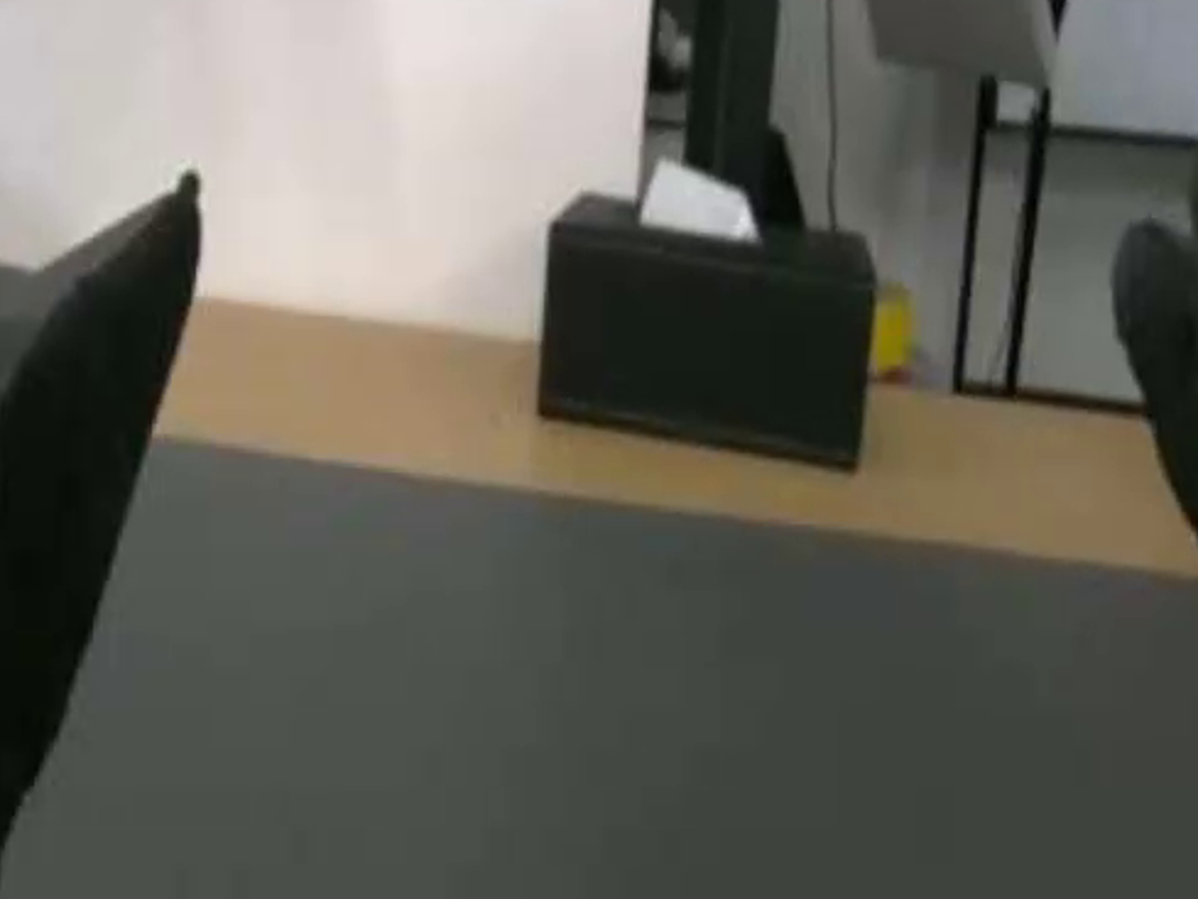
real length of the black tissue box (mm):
189
